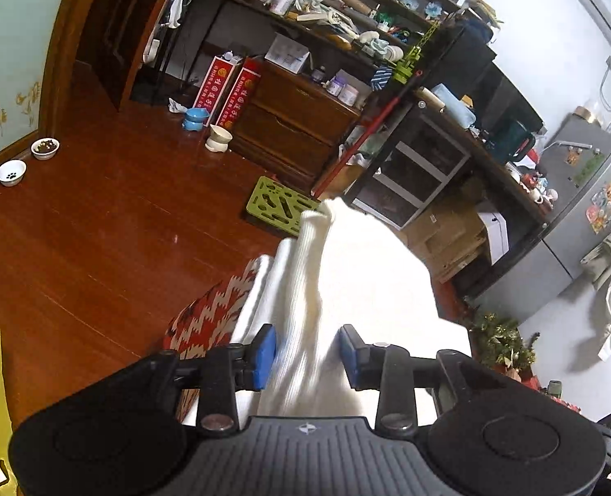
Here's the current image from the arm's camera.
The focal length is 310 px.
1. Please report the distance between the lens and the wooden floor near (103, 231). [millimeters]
802 mm
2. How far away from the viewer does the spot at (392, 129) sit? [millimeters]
1264 mm
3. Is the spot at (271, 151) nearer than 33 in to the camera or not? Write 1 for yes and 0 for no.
0
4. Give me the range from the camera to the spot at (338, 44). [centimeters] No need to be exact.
112 cm
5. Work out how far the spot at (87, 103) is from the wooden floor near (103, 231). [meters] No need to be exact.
0.93 m
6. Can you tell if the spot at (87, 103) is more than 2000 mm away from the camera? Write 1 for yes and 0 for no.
0
